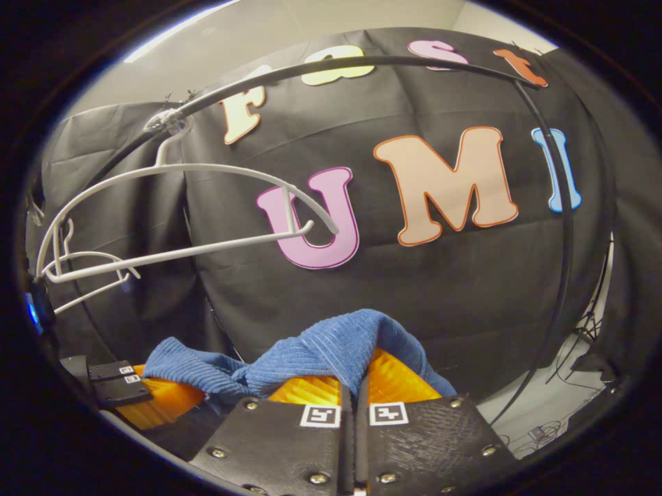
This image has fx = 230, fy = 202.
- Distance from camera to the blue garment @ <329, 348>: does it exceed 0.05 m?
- yep
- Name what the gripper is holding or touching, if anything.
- Blue ribbed fabric
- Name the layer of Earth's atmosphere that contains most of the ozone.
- The stratosphere
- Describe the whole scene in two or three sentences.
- A fisheye view shows a gripper with orange fingers at the bottom of the frame, with blue ribbed fabric at its fingertips. White hangers hang from a dark curved rail on the left. Behind them, a black cloth backdrop carries colourful letters spelling "Fast UMI".
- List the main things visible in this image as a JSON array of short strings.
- ["blue ribbed fabric", "black gripper with orange fingers", "square black-and-white markers", "white hangers", "dark curved rail", "black cloth backdrop", "colourful cut-out letters", "cables"]
